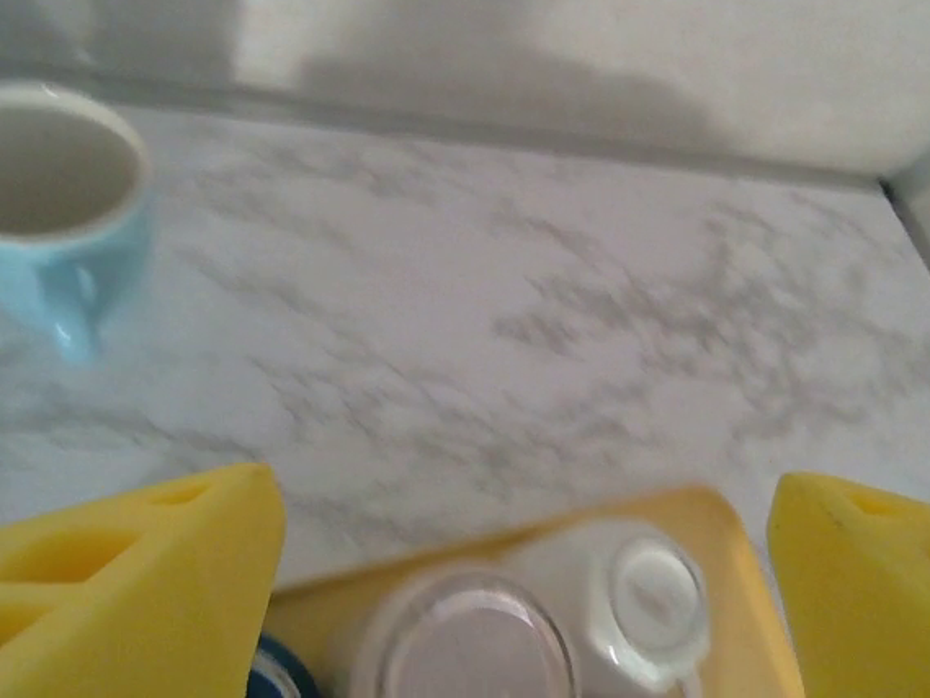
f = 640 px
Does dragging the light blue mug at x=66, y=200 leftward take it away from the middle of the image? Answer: yes
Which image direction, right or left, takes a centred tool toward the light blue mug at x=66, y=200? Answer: left
